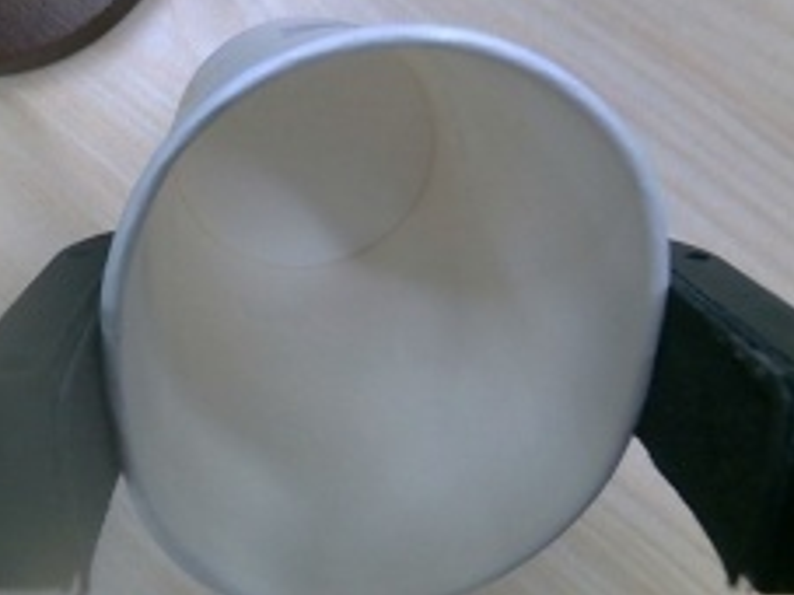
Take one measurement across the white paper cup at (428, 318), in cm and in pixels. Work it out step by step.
Actual span ≈ 6.1 cm
Endpoints: (106, 318), (659, 318)
Span in the image = 659 - 106 = 553 px
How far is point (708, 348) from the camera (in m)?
0.08
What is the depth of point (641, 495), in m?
0.19
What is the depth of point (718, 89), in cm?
19.6
